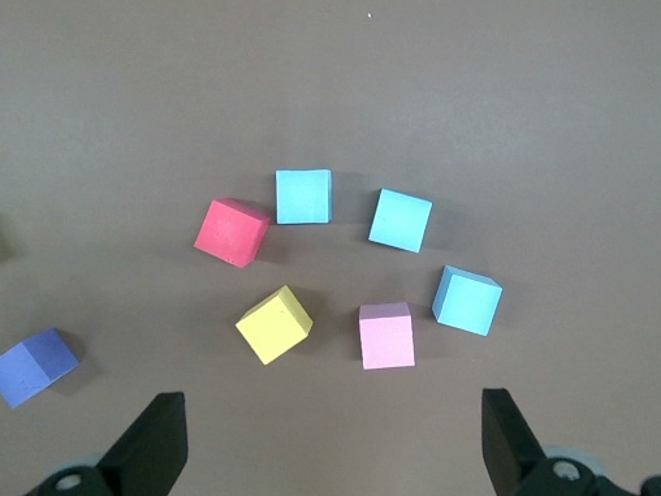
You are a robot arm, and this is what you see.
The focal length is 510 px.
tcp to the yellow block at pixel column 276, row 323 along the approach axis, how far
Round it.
41 cm

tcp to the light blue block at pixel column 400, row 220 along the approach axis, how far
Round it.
41 cm

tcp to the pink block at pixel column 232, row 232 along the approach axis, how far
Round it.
42 cm

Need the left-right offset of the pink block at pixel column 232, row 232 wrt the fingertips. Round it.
14 cm to the left

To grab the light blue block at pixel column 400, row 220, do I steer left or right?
right

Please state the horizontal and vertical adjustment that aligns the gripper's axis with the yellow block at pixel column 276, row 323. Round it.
9 cm to the left, 11 cm down

